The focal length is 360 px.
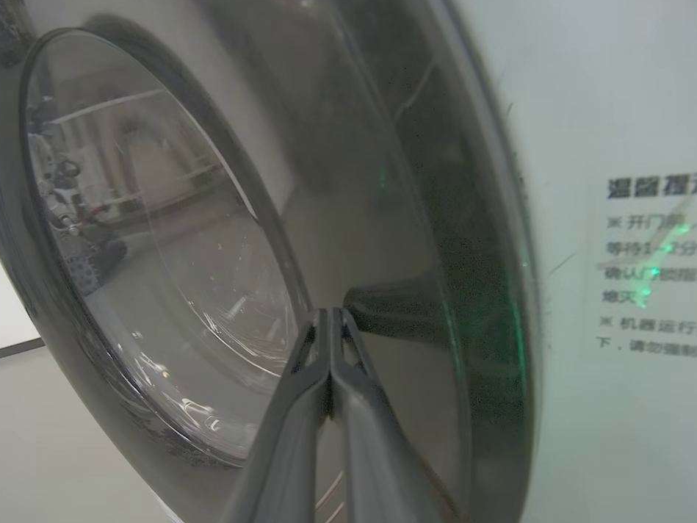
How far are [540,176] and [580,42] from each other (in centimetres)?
3.1

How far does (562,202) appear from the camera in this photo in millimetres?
98

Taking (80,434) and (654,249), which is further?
(80,434)

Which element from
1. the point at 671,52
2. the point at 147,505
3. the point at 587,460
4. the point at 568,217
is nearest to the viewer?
the point at 671,52

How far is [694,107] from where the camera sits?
0.078 m

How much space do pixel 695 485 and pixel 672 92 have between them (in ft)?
0.367

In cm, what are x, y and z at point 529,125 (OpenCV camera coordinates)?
(4.6, -3.5, 9.5)

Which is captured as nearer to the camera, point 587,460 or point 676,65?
point 676,65

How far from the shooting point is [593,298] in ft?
0.337

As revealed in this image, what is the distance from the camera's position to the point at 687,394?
0.328 feet

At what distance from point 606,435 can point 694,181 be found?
80mm

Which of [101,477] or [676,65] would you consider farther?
[101,477]

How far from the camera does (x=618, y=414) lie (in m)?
0.112

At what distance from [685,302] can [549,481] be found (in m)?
0.083

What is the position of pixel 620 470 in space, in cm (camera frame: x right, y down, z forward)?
(8.7, 6.7, 11.8)

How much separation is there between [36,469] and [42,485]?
52 mm

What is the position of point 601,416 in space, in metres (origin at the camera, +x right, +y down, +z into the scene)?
(0.078, 0.048, 0.115)

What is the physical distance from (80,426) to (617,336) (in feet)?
3.543

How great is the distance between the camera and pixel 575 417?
11.9 centimetres

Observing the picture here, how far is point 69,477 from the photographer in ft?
2.316

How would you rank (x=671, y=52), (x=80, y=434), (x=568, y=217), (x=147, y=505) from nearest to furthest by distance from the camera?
1. (x=671, y=52)
2. (x=568, y=217)
3. (x=147, y=505)
4. (x=80, y=434)

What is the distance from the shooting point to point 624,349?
0.340 ft

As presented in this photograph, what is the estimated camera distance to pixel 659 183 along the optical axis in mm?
86
